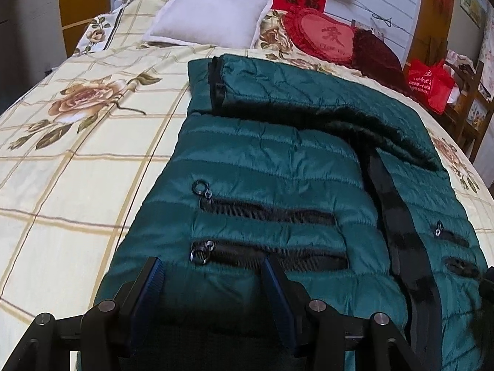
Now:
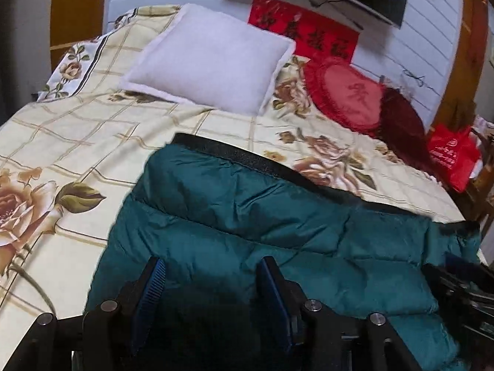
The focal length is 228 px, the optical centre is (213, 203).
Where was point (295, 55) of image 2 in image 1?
[275, 9]
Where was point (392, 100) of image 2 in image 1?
[365, 38]
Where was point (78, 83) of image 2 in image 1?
[104, 44]
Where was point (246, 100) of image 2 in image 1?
[239, 40]
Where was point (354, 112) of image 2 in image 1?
[330, 48]
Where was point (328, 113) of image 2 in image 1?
[307, 50]
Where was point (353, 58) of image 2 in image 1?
[325, 7]
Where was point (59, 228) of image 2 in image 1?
[137, 90]
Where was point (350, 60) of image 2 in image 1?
[323, 10]
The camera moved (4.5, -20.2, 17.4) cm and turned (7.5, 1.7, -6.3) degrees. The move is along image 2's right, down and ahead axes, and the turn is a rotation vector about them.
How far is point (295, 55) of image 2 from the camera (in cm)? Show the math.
In image 1: (275, 9)
Lens distortion: too large to triangulate
Depth by eye ≈ 75.6 cm
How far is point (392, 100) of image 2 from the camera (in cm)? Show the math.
In image 1: (365, 38)
Lens distortion: too large to triangulate
Depth by eye ≈ 73.6 cm
